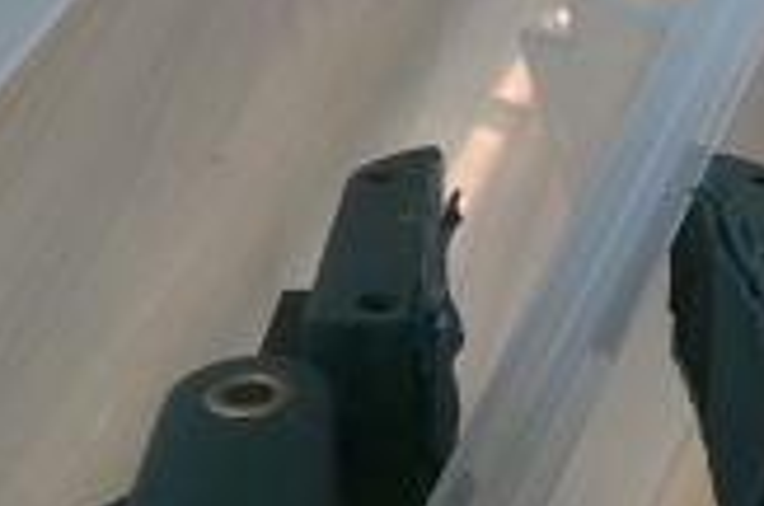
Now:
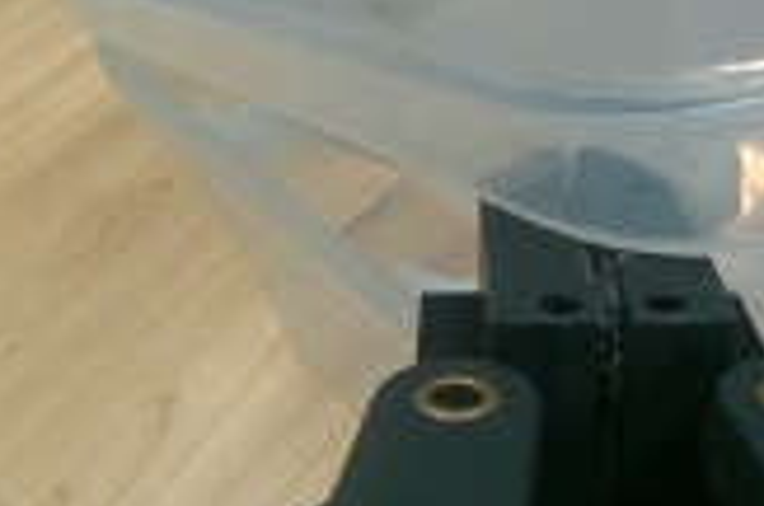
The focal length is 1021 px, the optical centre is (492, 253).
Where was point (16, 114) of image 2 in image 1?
out of view
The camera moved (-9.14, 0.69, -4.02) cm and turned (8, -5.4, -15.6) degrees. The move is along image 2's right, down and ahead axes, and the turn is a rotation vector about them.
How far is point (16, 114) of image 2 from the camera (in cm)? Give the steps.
Same point in image 1: out of view, so can't triangulate
Depth by eye ≈ 33.8 cm
